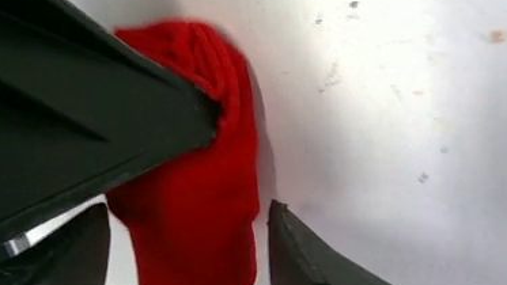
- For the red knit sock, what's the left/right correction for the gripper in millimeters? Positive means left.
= -1
